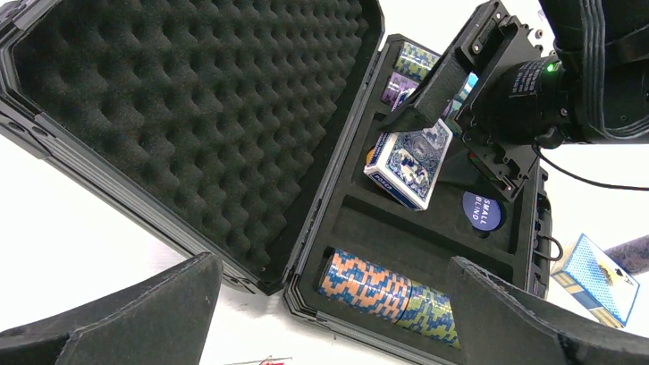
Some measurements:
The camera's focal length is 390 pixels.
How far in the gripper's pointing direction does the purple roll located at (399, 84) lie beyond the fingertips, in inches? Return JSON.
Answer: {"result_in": 10.5}
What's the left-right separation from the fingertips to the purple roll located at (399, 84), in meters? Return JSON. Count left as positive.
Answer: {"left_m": -0.056}
